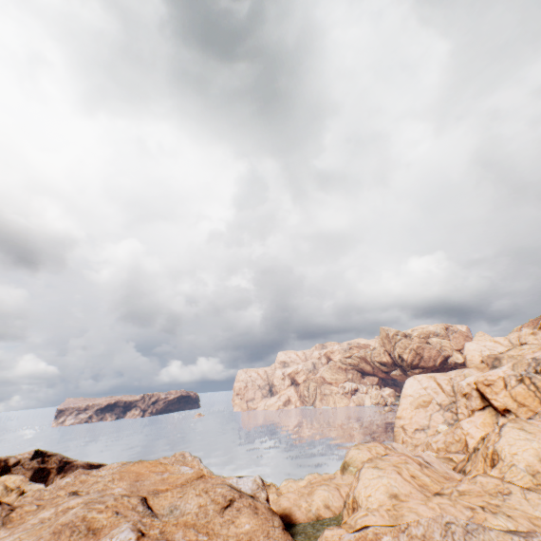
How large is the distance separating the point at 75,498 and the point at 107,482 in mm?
4722

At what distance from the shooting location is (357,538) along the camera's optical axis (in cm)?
1774

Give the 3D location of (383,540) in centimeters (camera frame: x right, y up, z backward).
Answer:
(655, -1584, -1725)

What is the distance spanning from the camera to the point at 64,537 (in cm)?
2345

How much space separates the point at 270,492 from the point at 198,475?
19965 millimetres

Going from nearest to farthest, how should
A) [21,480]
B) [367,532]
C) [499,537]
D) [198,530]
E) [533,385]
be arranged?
[499,537]
[367,532]
[198,530]
[21,480]
[533,385]

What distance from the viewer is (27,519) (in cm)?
3111

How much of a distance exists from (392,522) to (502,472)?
50.7 feet

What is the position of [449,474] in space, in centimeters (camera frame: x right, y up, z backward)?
(1989, -2297, -3377)

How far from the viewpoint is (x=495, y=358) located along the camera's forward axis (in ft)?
265

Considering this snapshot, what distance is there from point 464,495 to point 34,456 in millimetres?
88939

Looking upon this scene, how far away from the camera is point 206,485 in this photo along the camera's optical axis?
31.6 metres

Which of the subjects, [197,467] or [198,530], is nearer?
[198,530]

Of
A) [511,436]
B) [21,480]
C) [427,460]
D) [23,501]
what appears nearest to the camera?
[511,436]

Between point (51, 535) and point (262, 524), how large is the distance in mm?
18189

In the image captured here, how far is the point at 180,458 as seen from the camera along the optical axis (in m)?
62.6

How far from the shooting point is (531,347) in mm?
78163

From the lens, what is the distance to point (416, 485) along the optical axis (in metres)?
28.5

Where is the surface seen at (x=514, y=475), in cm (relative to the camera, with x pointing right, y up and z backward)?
(2233, -1904, -2796)

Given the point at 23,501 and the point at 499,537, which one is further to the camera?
the point at 23,501

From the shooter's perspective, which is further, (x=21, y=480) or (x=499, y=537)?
(x=21, y=480)

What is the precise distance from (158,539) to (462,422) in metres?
71.9

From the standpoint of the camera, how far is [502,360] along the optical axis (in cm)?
7808
